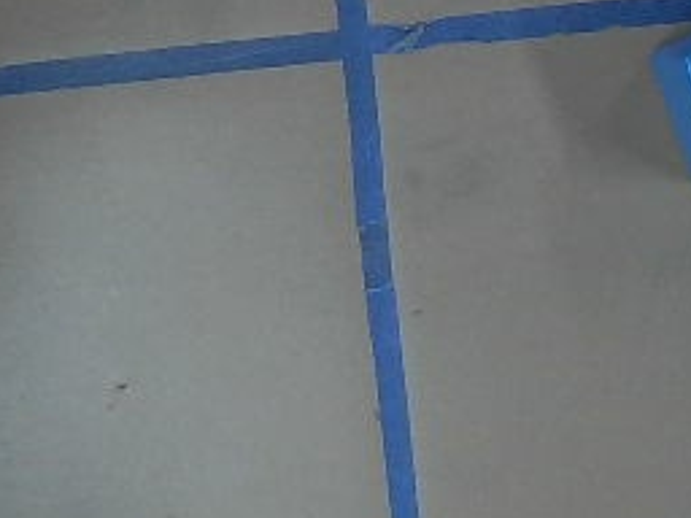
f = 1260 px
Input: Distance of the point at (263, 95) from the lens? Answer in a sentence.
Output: The distance from the camera to the point at (263, 95) is 421 mm.
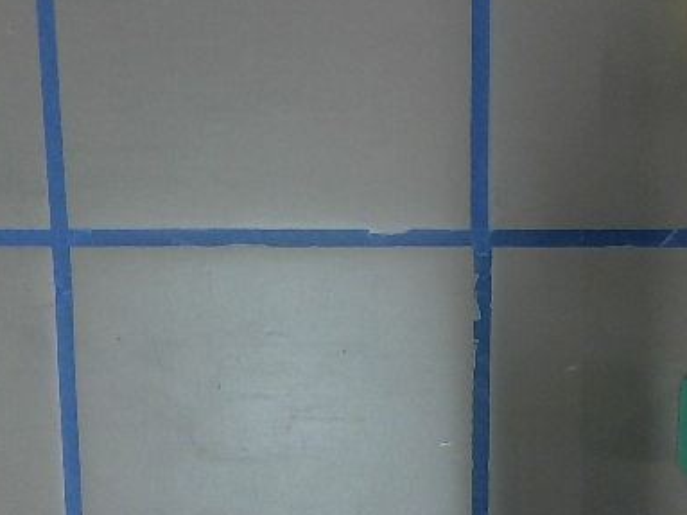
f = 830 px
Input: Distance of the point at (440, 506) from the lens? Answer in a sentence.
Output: The distance from the camera to the point at (440, 506) is 473 mm.
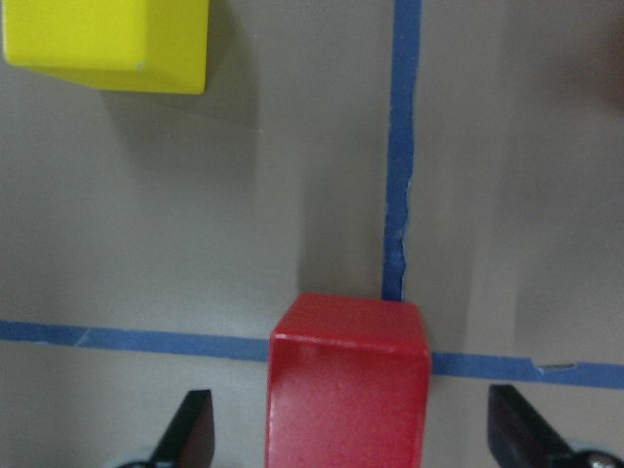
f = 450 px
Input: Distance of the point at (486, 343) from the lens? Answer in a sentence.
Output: The distance from the camera to the point at (486, 343) is 178 mm.
